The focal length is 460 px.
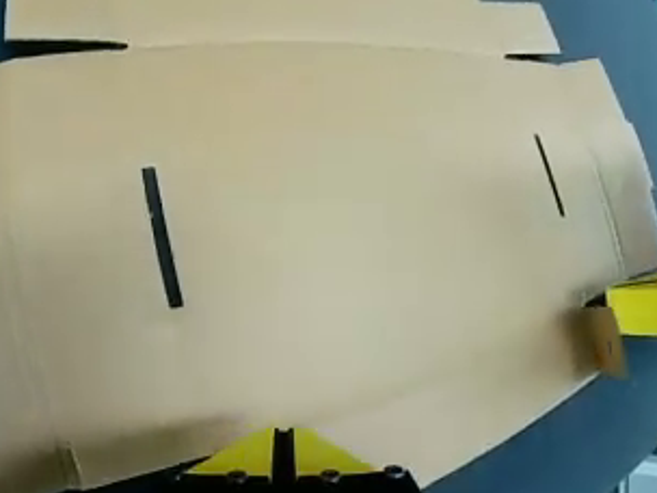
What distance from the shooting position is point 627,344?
229 millimetres

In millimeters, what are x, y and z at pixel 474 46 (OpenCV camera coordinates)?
(77, -103, 213)

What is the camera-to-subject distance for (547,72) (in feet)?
0.787

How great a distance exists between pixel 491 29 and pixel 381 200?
5.51 inches

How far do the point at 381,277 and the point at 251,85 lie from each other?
8.2 cm

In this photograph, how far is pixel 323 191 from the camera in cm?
15.6

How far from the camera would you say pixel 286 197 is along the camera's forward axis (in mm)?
150

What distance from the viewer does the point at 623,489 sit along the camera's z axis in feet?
4.047

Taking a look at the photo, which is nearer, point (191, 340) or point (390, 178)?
point (191, 340)

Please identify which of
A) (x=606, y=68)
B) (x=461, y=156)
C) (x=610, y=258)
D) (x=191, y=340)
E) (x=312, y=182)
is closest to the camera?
(x=191, y=340)

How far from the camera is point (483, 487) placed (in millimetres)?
165

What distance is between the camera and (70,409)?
107mm

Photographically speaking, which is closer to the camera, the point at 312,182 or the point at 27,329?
the point at 27,329

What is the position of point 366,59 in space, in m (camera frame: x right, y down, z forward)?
(0.017, -0.078, 0.179)

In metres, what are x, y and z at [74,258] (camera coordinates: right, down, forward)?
(-0.072, 0.003, 0.116)

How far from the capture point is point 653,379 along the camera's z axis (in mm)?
241

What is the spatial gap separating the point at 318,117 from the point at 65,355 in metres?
0.116

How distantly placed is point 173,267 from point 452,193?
0.373 feet

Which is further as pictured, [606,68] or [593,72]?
[606,68]

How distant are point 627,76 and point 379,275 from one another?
0.325m

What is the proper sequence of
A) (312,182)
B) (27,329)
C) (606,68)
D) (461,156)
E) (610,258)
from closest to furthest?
1. (27,329)
2. (312,182)
3. (461,156)
4. (610,258)
5. (606,68)

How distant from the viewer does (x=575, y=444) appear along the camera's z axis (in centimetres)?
19.5

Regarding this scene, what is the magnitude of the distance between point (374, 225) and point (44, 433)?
0.127m
